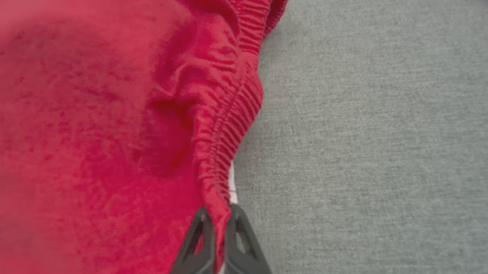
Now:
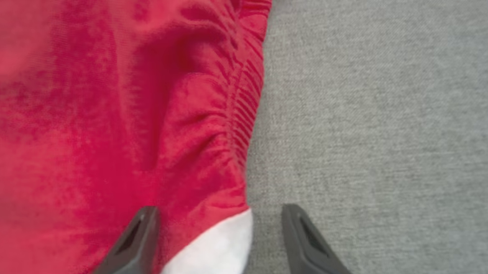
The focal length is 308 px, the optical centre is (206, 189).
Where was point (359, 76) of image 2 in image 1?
[344, 174]
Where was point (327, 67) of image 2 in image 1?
[314, 161]
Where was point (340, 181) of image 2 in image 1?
out of view
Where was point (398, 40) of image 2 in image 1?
[386, 138]
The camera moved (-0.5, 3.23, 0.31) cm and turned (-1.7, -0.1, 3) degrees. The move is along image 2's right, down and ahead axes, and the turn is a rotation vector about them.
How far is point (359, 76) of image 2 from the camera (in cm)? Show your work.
Same point in image 1: (344, 174)
Lens distortion: small
Corrected for the turn = (344, 174) rotated by (1.7, 0.1, -3) degrees = (344, 158)
Parallax in y = 158 - 76 = 82 px
Pixels from centre = 158 - 189 = -31 px
Depth = (focal length × move down - pixels from centre × move ahead) / parallax = (308 × 3.23 - (-31) × 0.31) / 82 = (994.84 - (-9.61)) / 82 = 1004.45 / 82 = 12.2 cm
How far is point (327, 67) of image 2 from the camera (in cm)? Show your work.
Same point in image 1: (314, 161)
Lens distortion: small
Corrected for the turn = (314, 161) rotated by (1.7, 0.1, -3) degrees = (313, 146)
Parallax in y = 146 - 67 = 79 px
Pixels from centre = 146 - 189 = -43 px
Depth = (focal length × move down - pixels from centre × move ahead) / parallax = (308 × 3.23 - (-43) × 0.31) / 79 = (994.84 - (-13.33)) / 79 = 1008.17 / 79 = 12.8 cm
